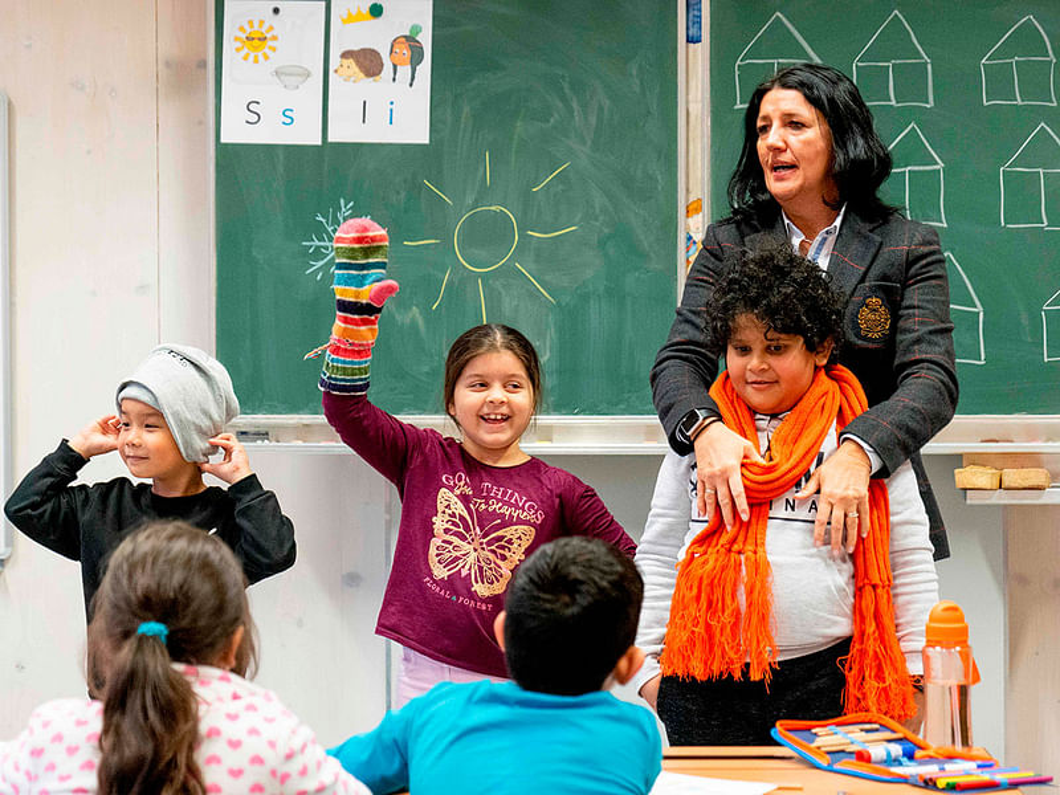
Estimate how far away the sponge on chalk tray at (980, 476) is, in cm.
488.8
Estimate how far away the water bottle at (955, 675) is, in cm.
388.0
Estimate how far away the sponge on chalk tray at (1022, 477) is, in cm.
487.5
